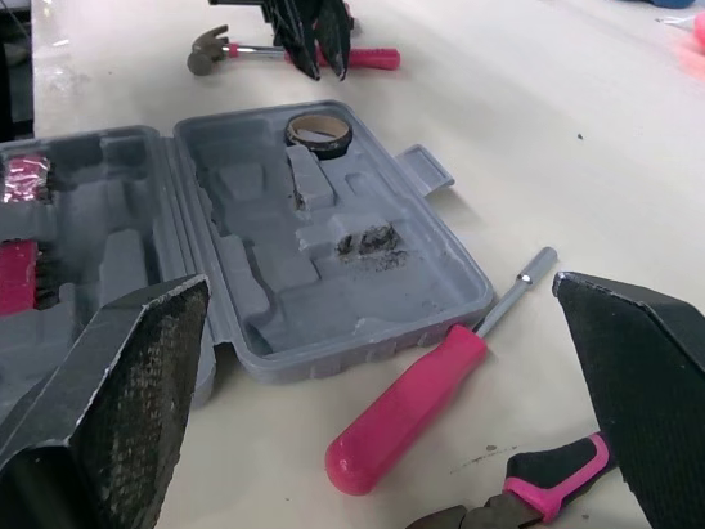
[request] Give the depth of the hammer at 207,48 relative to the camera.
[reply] 0.417 meters.
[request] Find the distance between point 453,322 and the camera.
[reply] 0.223 meters.
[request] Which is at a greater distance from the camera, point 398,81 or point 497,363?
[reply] Point 398,81.
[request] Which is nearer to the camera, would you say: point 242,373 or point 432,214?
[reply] Point 242,373.
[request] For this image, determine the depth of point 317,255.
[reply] 0.255 meters.
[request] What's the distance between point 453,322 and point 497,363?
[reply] 0.029 meters.
